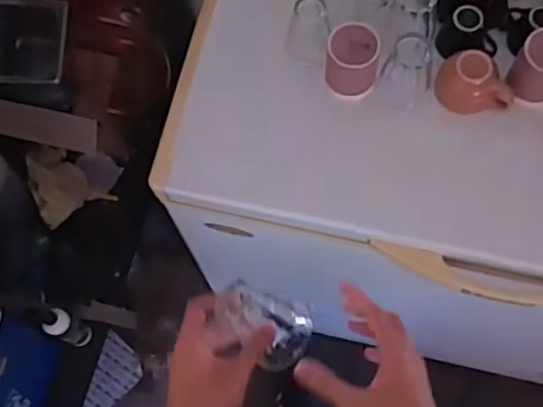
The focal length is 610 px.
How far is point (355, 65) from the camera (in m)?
0.783
